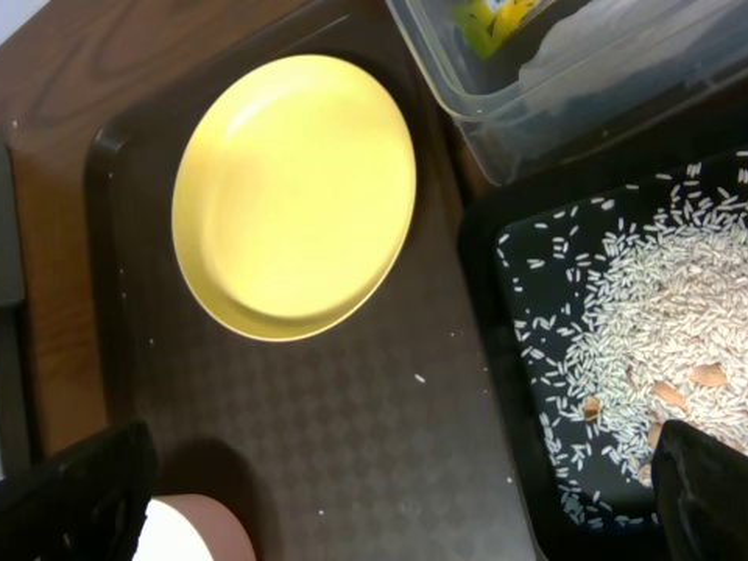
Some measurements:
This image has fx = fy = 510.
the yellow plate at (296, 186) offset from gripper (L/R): 69 millimeters left
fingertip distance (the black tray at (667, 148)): 230 millimeters
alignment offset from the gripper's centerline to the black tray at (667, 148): 134 millimeters right, 26 millimeters up
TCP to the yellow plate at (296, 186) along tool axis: 259 millimeters
